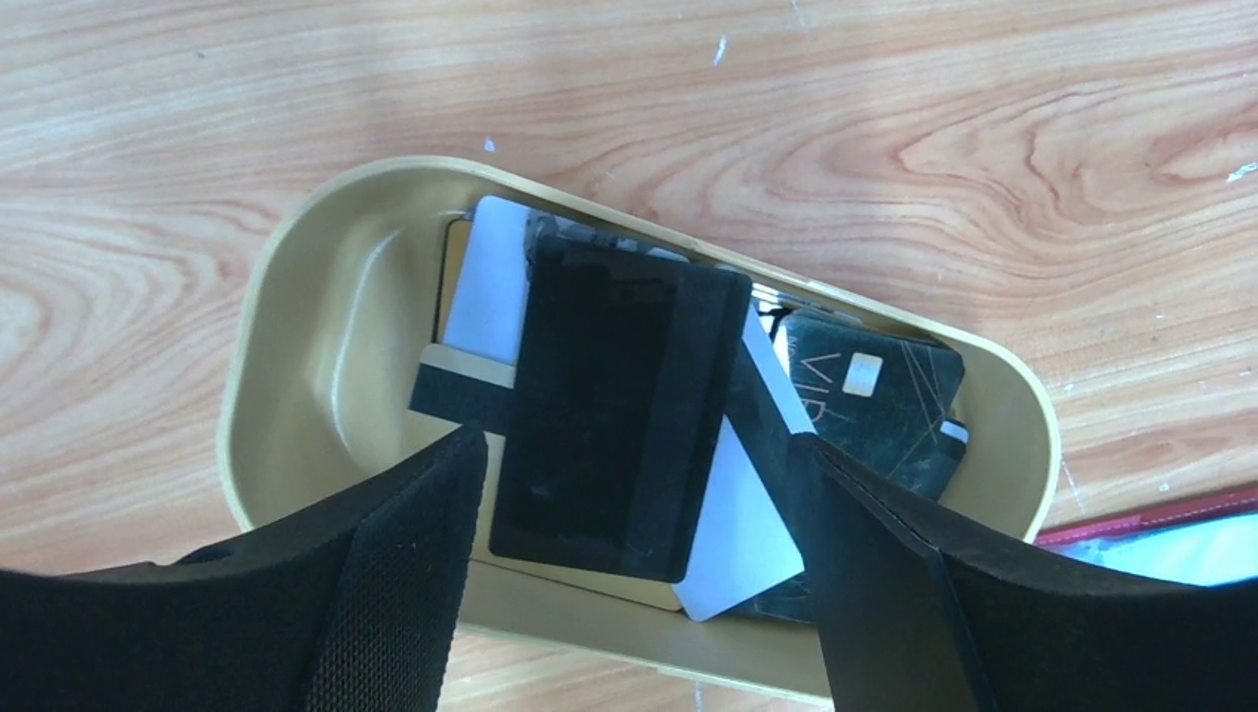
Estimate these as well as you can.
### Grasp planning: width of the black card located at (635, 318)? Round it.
Approximately 5 centimeters.

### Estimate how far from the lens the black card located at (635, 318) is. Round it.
Approximately 15 centimeters.

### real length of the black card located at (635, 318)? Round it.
Approximately 8 centimeters.

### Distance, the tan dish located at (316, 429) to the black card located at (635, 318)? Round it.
Approximately 9 centimeters.

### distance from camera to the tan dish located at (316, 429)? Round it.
Approximately 17 centimeters.

